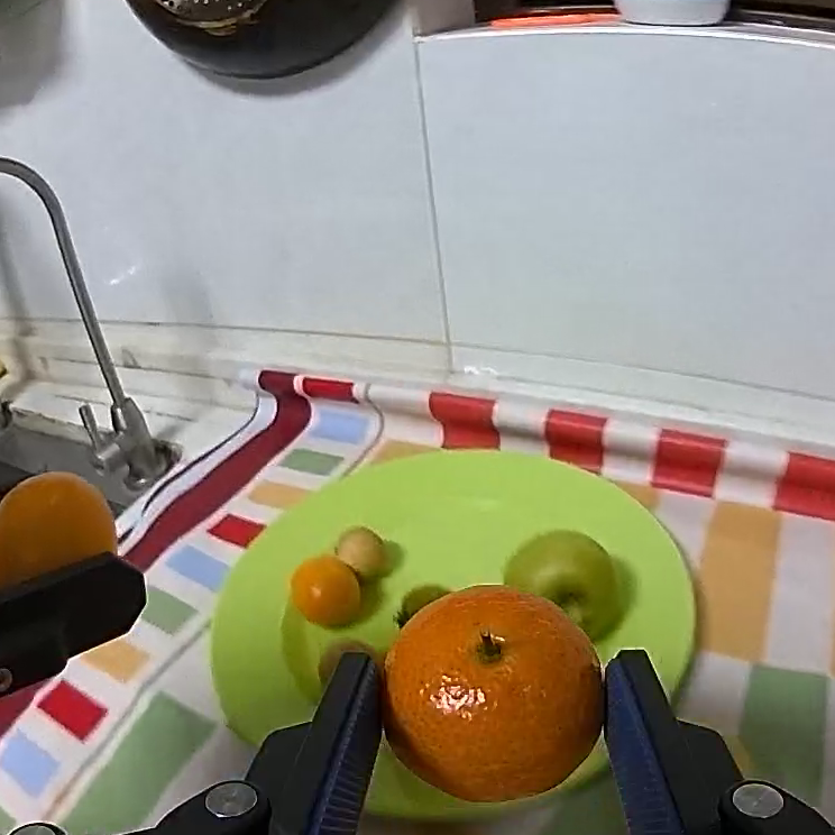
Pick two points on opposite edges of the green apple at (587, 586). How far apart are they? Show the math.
True size ≈ 5.1 cm
Endpoints: (523, 544), (624, 610)
Apparent size = √((624 - 523)² + (610 - 544)²) = 121 px
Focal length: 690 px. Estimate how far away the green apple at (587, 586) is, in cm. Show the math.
Distance from the camera = focal length × true size / apparent size = 690 × 5.1 / 121 = 29.1 cm
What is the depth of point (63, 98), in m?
0.404
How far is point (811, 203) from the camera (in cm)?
28.5
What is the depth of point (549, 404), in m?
0.393
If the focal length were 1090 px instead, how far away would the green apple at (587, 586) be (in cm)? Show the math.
Distance from the camera = focal length × true size / apparent size = 1090 × 5.1 / 121 = 45.9 cm
